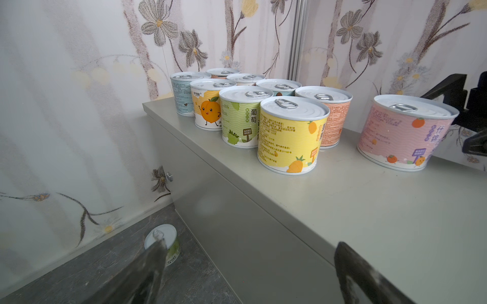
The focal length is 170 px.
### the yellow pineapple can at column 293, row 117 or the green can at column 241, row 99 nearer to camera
the yellow pineapple can

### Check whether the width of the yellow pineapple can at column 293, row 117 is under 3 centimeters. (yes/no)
no

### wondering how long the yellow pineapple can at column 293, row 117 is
9.4 centimeters

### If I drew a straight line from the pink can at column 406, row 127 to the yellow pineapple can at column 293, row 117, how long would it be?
12.1 centimeters

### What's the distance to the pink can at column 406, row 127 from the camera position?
17.3 centimeters

